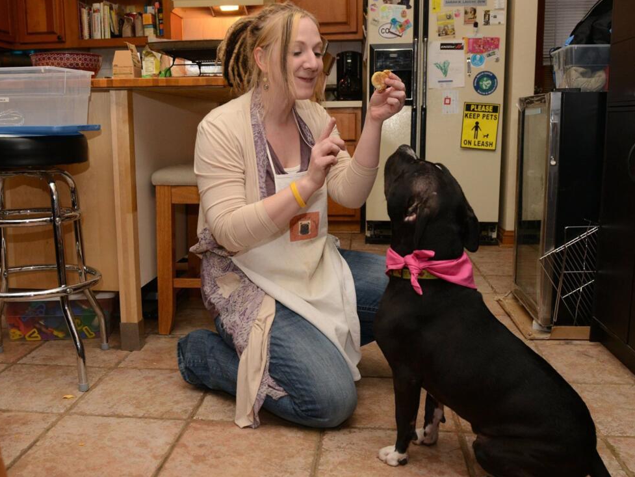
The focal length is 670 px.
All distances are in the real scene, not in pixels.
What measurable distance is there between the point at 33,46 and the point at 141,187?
369 centimetres

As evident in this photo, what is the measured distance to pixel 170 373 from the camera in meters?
2.12

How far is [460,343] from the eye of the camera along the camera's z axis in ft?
4.47

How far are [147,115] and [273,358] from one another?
1.15m

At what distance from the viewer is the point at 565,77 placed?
99.5 inches

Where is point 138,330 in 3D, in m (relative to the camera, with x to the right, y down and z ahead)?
(-0.63, 0.32, 2.34)

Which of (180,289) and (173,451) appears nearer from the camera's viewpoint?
(173,451)

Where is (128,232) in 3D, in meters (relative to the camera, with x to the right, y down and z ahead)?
(-0.65, -0.02, 2.29)

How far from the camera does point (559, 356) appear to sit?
7.46ft

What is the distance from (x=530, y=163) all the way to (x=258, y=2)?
279 cm

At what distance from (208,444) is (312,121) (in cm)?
96

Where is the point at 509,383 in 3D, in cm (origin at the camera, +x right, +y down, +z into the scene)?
(38, 28, 130)

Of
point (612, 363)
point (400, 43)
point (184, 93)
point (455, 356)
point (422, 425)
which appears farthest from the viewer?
point (400, 43)

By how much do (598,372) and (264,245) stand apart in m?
1.16

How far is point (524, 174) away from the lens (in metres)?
2.85

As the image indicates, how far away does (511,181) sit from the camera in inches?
169

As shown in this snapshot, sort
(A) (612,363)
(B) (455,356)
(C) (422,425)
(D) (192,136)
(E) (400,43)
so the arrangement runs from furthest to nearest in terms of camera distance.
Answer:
(E) (400,43) → (D) (192,136) → (A) (612,363) → (C) (422,425) → (B) (455,356)

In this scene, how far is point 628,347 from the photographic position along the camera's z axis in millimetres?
2109

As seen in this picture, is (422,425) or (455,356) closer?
(455,356)

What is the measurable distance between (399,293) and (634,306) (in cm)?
102

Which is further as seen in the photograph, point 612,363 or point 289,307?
point 612,363

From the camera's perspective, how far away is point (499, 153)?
4288 millimetres

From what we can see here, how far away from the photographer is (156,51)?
284cm
